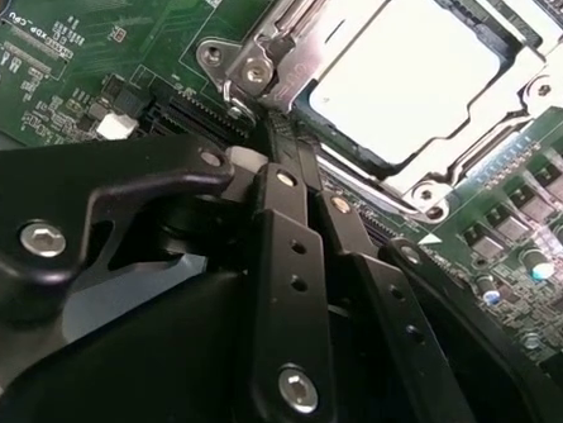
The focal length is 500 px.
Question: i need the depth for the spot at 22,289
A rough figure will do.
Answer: Maybe 7 cm.

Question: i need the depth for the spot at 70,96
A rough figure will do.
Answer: Maybe 15 cm.

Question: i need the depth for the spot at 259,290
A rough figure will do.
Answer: Maybe 8 cm.

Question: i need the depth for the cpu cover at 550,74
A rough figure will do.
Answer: Maybe 15 cm.

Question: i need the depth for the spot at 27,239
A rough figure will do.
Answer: Maybe 7 cm.

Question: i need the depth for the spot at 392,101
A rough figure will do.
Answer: Maybe 15 cm.

